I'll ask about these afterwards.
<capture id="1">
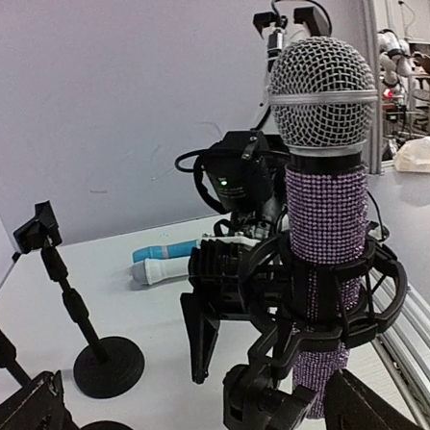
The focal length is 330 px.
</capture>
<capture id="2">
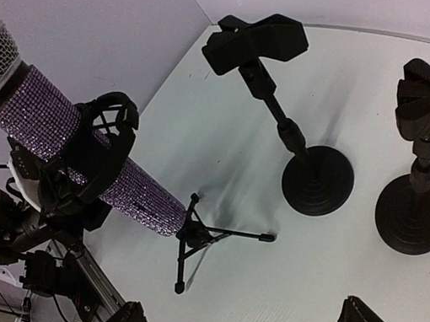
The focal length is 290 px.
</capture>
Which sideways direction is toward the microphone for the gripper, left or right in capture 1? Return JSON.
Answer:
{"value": "right"}
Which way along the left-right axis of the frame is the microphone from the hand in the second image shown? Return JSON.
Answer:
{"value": "left"}
